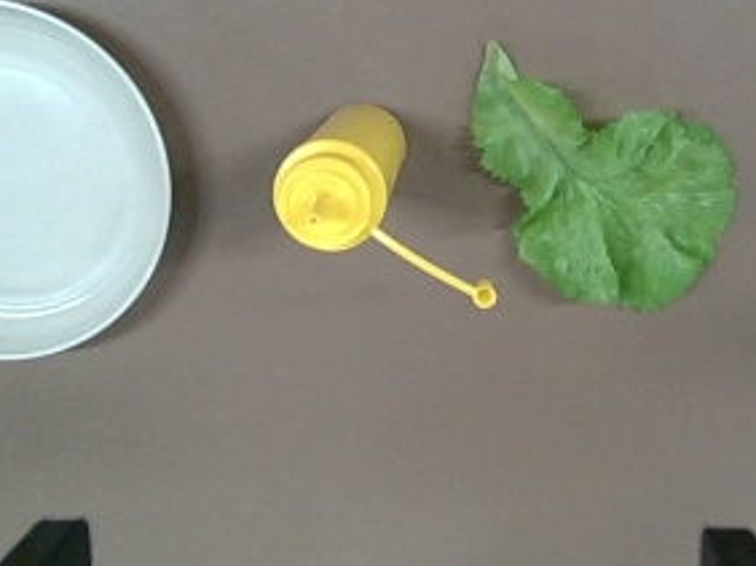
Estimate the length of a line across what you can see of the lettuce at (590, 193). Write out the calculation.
Real size ~ 14.1 cm
Edges: (479, 151), (717, 242)
Apparent size = sqrt((717 - 479)**2 + (242 - 151)**2) = 255 px
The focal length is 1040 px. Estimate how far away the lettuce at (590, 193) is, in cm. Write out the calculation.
Distance from the camera = focal length * real size / apparent size = 1040 * 14.1 / 255 = 57.5 cm
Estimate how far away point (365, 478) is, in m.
0.610
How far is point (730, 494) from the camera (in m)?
0.611
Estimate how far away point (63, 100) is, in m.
0.559
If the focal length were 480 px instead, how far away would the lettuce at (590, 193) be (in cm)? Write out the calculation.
Distance from the camera = focal length * real size / apparent size = 480 * 14.1 / 255 = 26.5 cm
